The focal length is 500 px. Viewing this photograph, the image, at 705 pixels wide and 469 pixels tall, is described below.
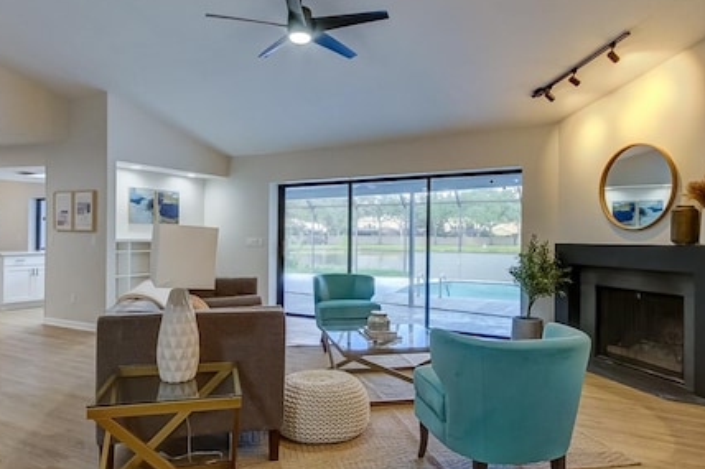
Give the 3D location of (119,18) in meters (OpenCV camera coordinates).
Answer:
(-2.11, -1.95, 4.49)

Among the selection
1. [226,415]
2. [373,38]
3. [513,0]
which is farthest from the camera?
[373,38]

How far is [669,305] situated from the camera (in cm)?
438

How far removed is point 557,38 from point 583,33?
19cm

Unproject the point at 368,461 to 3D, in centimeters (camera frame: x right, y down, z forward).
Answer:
(8, 125, 276)

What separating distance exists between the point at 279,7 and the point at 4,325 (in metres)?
5.75

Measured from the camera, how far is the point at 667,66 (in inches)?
166

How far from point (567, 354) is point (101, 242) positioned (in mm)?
5737

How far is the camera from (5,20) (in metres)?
4.81

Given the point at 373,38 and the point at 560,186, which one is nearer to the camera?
the point at 373,38

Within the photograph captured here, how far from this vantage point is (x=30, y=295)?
830 centimetres

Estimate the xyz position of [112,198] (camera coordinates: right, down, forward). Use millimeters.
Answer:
(-2990, -452, 6182)

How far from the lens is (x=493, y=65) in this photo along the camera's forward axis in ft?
14.7

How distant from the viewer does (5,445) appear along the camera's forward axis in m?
2.93

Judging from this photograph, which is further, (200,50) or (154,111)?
(154,111)

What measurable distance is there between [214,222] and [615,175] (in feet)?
19.2

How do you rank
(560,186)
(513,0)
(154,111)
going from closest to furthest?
(513,0), (560,186), (154,111)

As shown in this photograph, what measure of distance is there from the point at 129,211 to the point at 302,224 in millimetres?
2527

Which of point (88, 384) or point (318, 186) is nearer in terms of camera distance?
point (88, 384)

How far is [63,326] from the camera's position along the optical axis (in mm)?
6491

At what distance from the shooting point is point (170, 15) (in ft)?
14.1

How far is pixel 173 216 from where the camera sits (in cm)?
779

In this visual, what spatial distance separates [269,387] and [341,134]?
433cm
